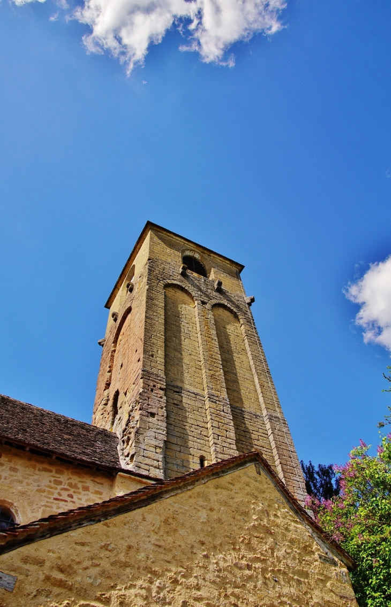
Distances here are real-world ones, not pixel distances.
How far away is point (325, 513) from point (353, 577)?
1820 mm

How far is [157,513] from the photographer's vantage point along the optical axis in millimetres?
4898

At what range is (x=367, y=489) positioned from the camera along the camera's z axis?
34.1 ft

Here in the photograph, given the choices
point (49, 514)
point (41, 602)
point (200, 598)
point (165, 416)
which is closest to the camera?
point (41, 602)

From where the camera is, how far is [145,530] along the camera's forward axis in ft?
15.3

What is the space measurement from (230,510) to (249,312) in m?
11.3

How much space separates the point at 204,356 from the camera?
498 inches

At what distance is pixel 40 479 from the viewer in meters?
7.57

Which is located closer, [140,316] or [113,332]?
[140,316]

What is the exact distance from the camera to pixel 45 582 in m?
3.81

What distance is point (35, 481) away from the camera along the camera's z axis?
7500 mm

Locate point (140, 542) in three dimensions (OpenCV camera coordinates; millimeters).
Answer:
(-586, 2554, 4531)

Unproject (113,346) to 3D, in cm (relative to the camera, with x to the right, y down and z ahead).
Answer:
(-301, 160, 1566)

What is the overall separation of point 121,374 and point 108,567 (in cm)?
897

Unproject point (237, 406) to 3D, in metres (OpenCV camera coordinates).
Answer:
(1.20, 2.94, 12.15)

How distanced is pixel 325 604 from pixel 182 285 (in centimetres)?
1081

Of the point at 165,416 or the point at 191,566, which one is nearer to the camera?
the point at 191,566

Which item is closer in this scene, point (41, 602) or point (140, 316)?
point (41, 602)

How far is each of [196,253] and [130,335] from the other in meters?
5.90

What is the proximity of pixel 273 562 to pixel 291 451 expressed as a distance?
6.61 m

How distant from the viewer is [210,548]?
4.95 metres

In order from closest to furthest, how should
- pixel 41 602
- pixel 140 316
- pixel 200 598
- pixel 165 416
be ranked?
pixel 41 602 → pixel 200 598 → pixel 165 416 → pixel 140 316

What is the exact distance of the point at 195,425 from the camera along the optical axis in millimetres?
10531
